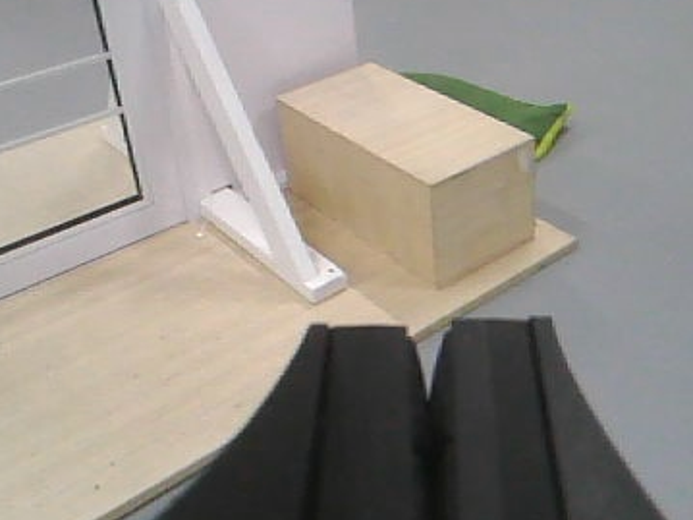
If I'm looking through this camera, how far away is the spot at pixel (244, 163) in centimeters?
161
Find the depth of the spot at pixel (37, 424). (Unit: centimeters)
144
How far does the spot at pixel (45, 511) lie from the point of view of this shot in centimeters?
130
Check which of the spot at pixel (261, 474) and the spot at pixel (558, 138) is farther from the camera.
spot at pixel (558, 138)
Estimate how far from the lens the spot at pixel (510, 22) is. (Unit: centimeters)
266
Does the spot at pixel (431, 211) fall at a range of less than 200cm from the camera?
Yes.
